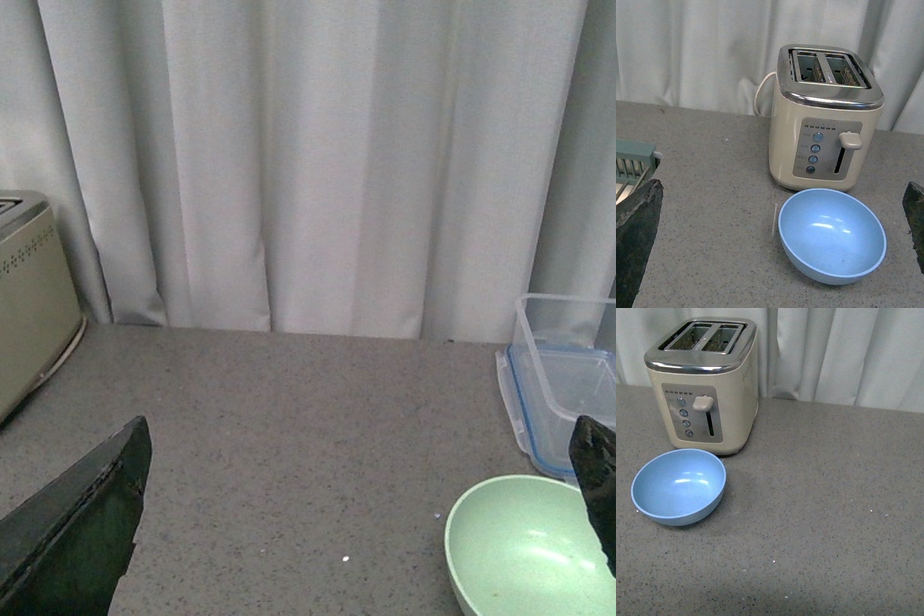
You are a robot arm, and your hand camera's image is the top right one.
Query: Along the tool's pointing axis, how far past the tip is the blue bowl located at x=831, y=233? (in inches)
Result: 8.5
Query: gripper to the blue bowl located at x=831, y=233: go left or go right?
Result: right
